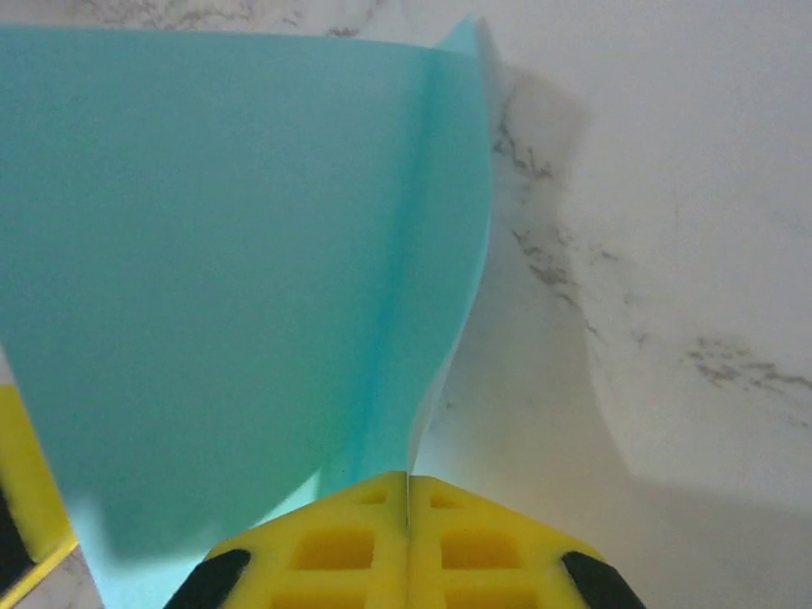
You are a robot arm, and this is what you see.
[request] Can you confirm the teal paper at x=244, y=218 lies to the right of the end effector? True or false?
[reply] False
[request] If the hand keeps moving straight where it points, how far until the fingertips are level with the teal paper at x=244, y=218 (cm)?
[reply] 2.1 cm
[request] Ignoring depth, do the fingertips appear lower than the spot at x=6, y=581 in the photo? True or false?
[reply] False
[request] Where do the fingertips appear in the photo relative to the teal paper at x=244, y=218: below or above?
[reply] Below
